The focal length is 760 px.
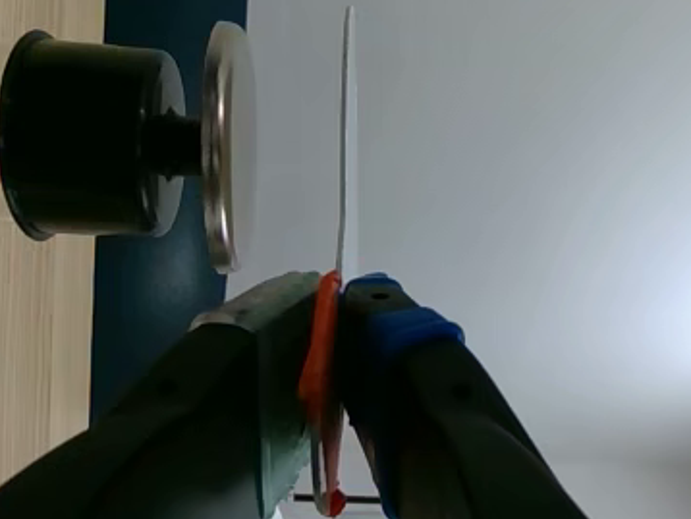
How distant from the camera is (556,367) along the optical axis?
197.4 cm

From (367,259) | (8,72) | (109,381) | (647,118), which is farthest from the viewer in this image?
(367,259)

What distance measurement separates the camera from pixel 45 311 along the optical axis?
0.46 metres

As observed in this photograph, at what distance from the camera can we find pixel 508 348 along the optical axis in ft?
6.28

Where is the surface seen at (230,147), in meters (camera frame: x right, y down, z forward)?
(-0.021, -0.020, 0.140)

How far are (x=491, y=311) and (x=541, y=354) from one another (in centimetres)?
24.6

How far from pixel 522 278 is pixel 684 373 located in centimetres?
65.3

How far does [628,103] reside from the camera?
1.22 metres

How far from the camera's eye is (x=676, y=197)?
1.40 metres

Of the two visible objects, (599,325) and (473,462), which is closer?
(473,462)

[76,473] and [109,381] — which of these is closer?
[76,473]

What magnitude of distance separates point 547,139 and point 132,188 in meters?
1.25

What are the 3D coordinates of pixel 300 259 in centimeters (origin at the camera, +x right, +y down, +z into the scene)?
(-9.5, 0.1, 165.9)

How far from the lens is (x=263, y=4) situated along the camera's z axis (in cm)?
113.4

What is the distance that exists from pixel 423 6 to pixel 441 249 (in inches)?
23.70

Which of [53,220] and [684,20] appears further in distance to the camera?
[684,20]

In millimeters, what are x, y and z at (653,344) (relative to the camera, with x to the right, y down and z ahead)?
(775, 214, 1838)

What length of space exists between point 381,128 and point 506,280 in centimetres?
53.3

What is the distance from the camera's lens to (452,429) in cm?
8.1

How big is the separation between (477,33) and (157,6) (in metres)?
0.67

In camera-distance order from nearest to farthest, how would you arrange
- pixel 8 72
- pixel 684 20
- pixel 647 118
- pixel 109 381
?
pixel 8 72 → pixel 109 381 → pixel 684 20 → pixel 647 118

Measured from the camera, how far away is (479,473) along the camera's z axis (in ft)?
0.24

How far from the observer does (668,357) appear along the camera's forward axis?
1.89m
